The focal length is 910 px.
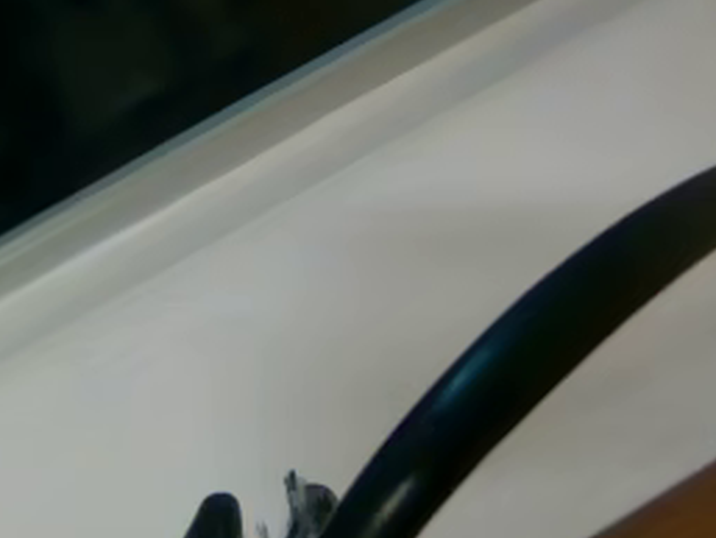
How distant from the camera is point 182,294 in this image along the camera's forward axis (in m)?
0.41

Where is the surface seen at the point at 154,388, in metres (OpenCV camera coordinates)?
(-0.098, 0.057, 0.427)

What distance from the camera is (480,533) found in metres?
0.59

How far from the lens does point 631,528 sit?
63.9 cm

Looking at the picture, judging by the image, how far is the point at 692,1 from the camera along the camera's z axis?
1.510ft

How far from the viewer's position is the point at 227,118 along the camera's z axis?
0.43 metres

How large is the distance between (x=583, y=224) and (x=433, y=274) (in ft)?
0.30

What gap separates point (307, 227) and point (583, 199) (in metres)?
0.16

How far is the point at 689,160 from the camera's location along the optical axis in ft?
1.67

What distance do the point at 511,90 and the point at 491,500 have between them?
26.6 centimetres

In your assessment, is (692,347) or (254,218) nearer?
(254,218)

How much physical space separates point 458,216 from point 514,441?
0.17 metres

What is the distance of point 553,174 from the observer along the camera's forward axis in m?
0.47

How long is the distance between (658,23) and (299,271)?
0.21 metres

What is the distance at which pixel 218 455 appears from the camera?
1.519 feet

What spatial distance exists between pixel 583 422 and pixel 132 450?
285 mm

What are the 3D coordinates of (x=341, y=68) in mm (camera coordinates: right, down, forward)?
(-9, -96, 431)

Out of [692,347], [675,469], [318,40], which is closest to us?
[318,40]

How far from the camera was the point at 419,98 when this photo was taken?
16.55 inches

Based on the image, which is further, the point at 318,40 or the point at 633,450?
the point at 633,450

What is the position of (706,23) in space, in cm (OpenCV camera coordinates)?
(17.0, -12.2, 46.9)

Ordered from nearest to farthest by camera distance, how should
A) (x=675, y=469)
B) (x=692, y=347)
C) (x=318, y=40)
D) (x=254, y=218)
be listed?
(x=254, y=218), (x=318, y=40), (x=692, y=347), (x=675, y=469)

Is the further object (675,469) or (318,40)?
(675,469)
